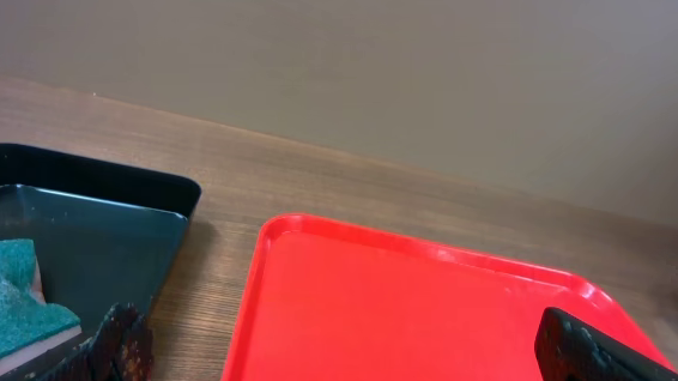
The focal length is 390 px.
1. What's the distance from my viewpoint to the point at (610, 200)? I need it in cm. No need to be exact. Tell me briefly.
The point at (610, 200) sits about 71 centimeters away.
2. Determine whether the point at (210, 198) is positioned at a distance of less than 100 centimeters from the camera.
yes
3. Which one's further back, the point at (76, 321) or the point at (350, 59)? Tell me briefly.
The point at (350, 59) is the more distant one.
